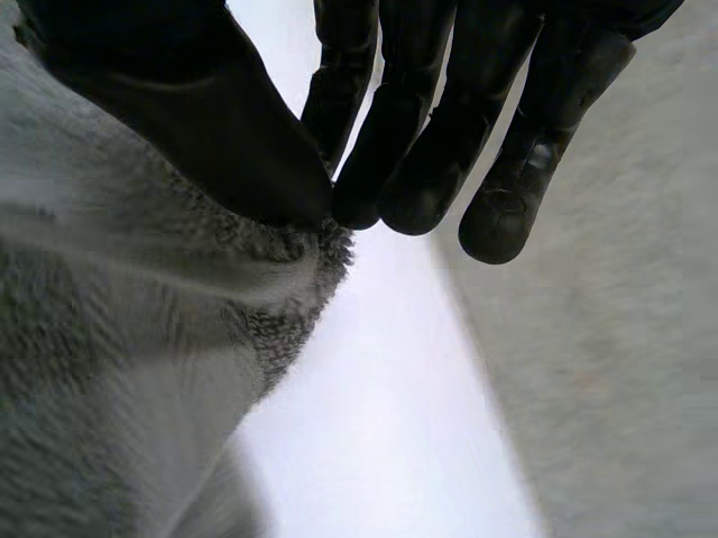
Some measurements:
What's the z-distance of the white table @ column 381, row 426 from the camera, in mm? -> Roughly 443 mm.
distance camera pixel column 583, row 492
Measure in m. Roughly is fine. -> Roughly 0.57 m.
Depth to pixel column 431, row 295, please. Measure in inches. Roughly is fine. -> Roughly 24 in.
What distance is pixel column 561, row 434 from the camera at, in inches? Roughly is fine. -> Roughly 23 in.
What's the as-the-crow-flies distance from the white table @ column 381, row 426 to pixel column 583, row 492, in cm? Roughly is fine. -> Roughly 32 cm.
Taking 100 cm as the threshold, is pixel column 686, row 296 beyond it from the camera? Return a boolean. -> False
